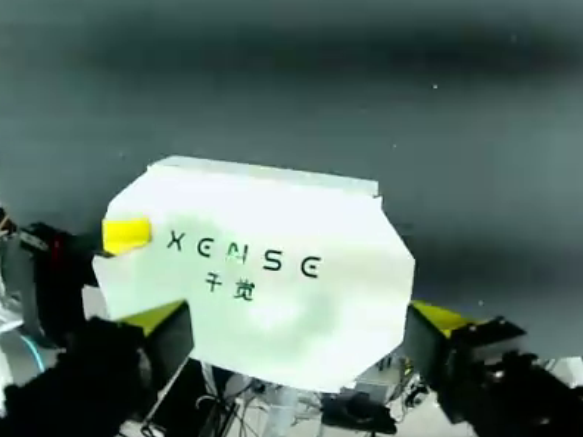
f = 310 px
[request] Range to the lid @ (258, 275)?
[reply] 21.8 cm
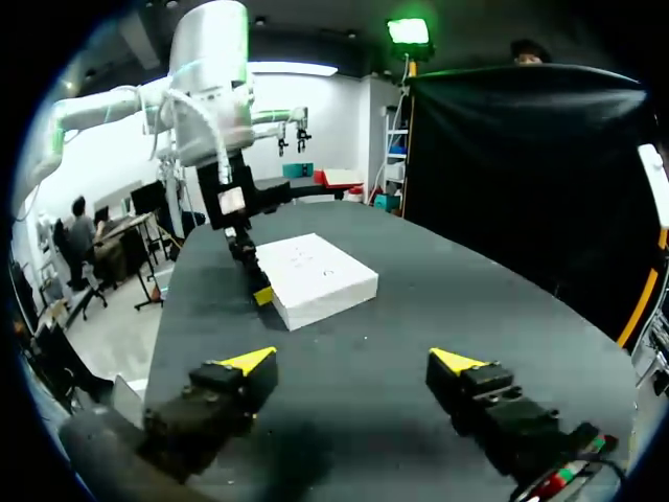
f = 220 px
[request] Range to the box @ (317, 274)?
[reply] 30.9 cm
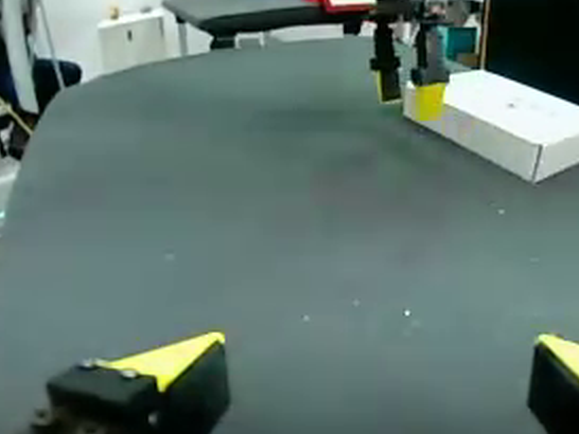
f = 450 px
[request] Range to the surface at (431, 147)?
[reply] 44.2 cm
